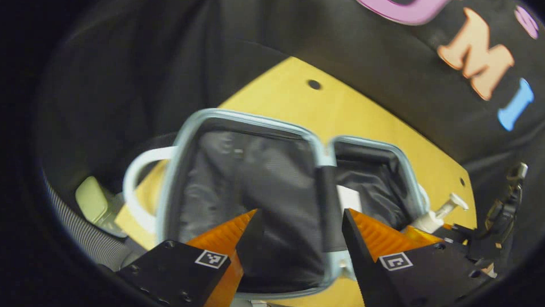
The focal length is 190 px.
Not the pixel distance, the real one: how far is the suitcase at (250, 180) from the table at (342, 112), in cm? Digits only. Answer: 39.8
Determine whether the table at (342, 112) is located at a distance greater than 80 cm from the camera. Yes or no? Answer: no
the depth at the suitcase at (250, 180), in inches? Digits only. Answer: 11.2
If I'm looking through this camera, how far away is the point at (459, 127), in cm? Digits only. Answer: 43.6
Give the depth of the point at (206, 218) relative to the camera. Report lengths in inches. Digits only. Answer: 9.5
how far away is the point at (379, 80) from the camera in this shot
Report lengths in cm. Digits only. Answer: 50.7
